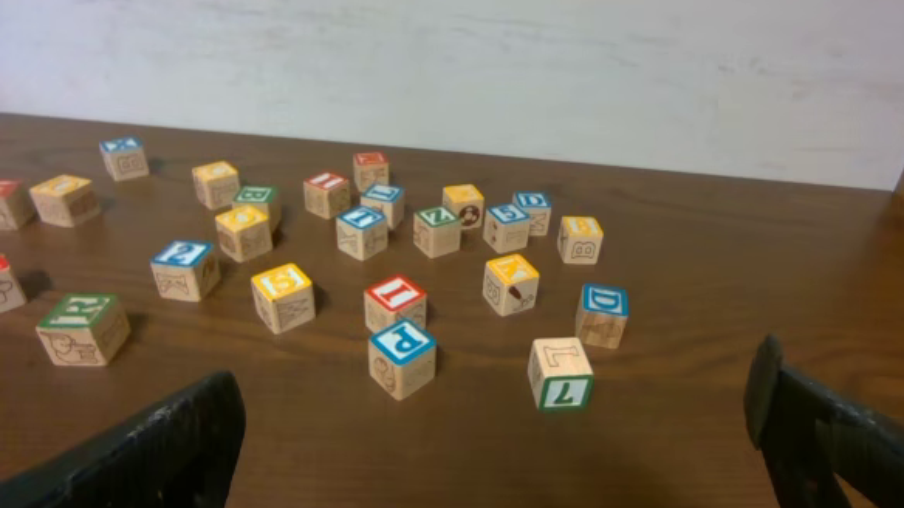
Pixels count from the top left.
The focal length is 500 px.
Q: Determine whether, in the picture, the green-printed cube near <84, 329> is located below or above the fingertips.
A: Above.
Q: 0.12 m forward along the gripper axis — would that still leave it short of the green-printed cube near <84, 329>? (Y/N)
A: Y.
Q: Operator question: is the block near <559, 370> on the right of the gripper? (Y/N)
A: Y.
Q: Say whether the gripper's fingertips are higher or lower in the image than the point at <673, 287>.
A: Lower.
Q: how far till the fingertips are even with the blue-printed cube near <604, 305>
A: About 0.219 m.
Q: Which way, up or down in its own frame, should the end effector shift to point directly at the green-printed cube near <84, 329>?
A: Down.
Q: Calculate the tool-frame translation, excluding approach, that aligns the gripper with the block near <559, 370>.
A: 0.039 m to the right and 0.121 m down.
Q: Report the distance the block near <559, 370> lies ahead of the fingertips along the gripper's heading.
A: About 0.158 m.
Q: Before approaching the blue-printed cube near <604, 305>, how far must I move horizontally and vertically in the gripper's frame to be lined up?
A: 0.076 m to the right and 0.117 m down.
